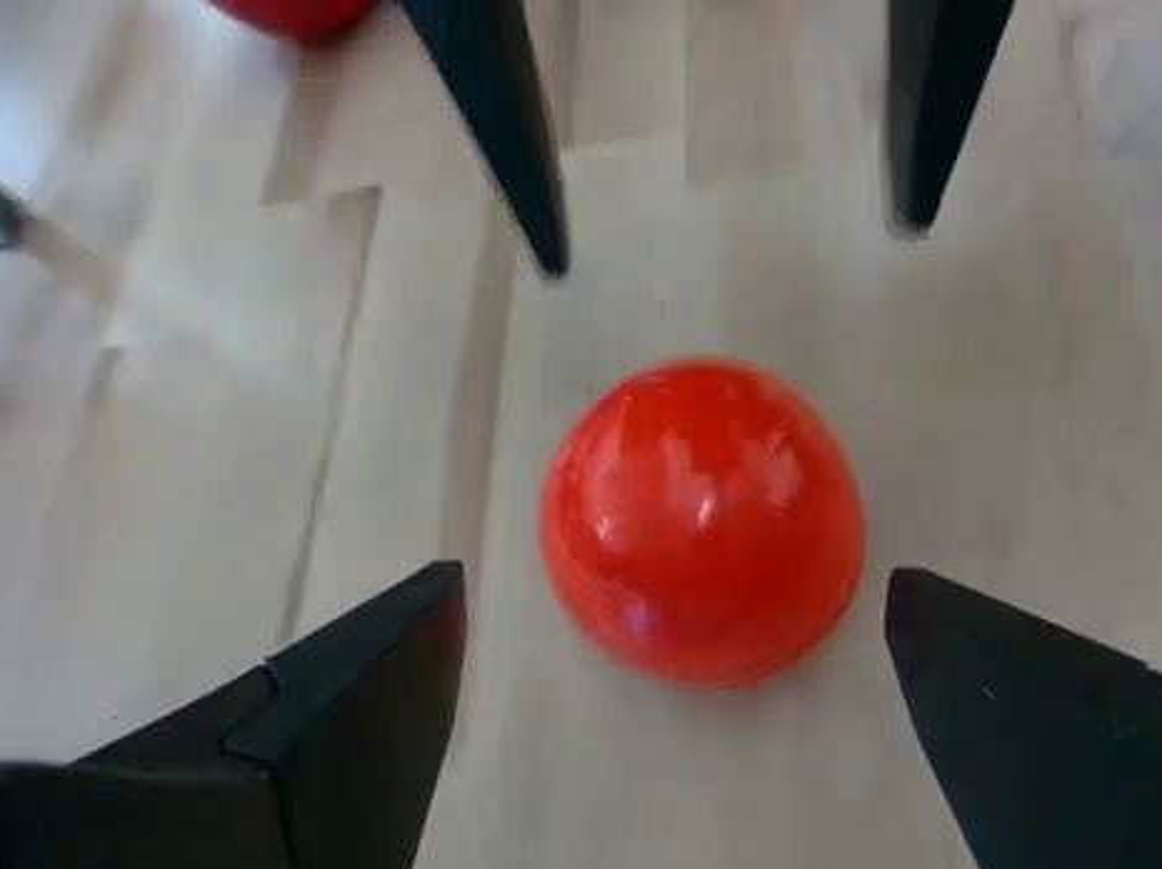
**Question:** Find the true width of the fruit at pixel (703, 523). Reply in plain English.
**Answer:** The fruit at pixel (703, 523) is approximately 5.1 centimeters in width.

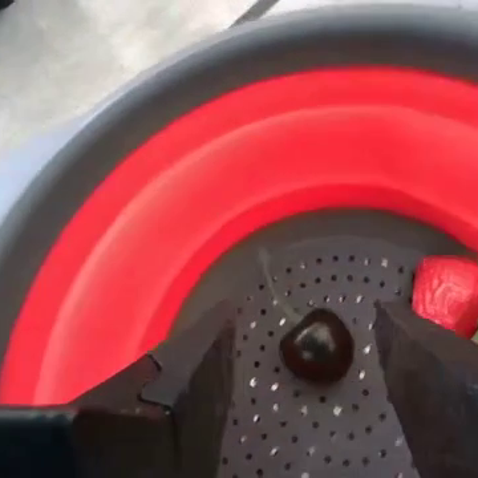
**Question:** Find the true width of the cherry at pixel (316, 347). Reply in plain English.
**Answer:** The cherry at pixel (316, 347) is approximately 2.4 centimeters in width.

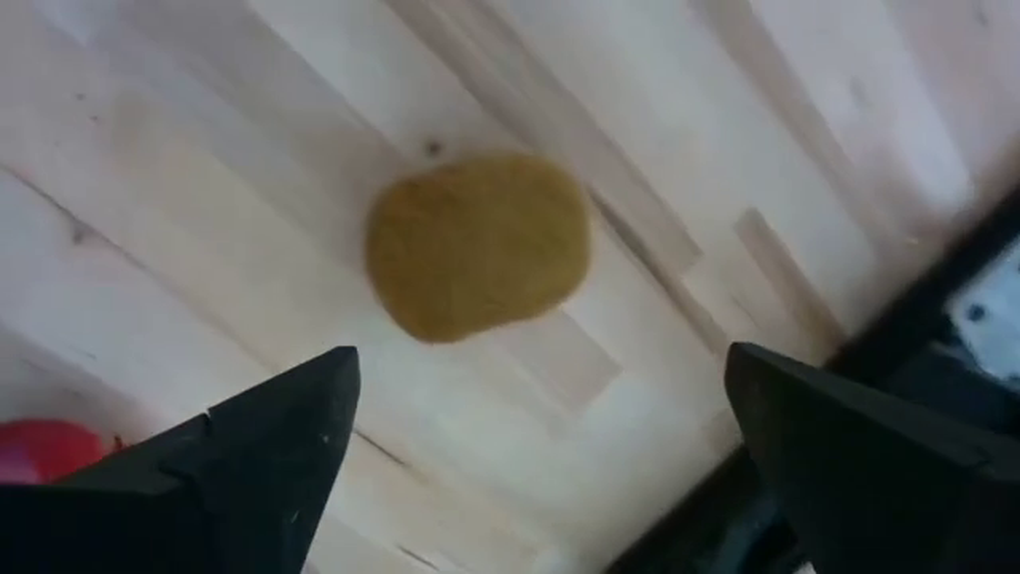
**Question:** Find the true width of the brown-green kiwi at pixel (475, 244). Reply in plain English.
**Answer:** The brown-green kiwi at pixel (475, 244) is approximately 6.9 centimeters in width.

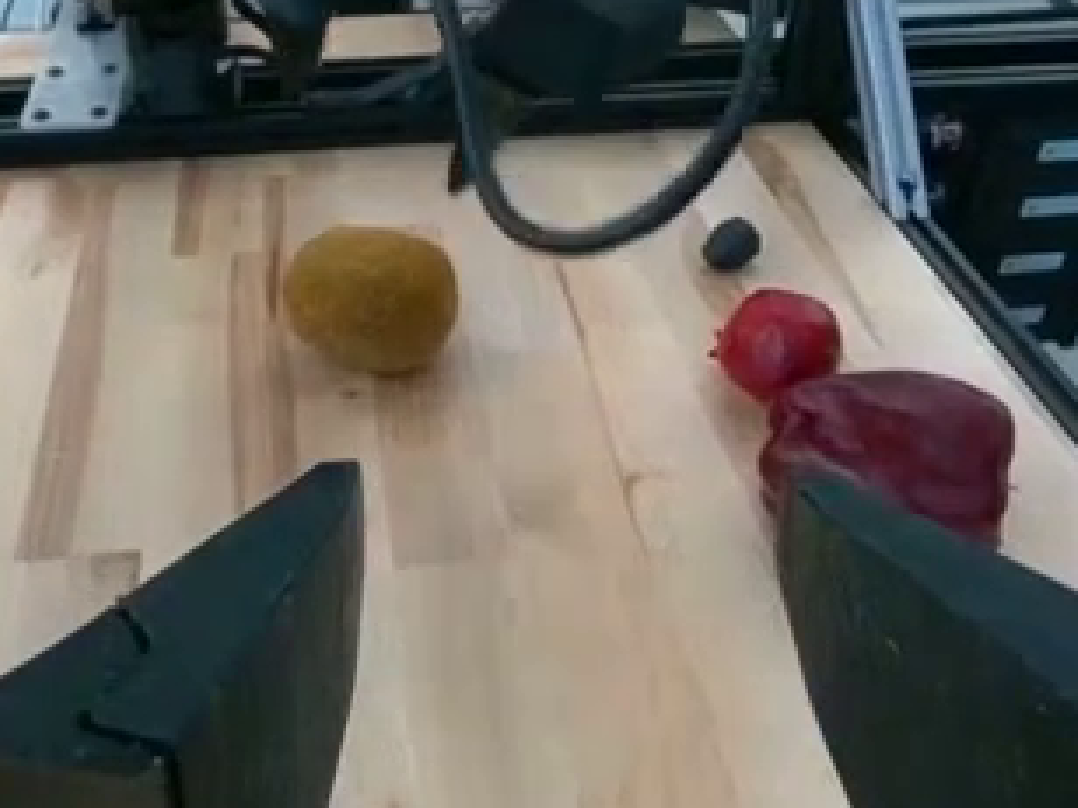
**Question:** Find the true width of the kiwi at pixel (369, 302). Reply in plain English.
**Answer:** The kiwi at pixel (369, 302) is approximately 7.1 centimeters in width.

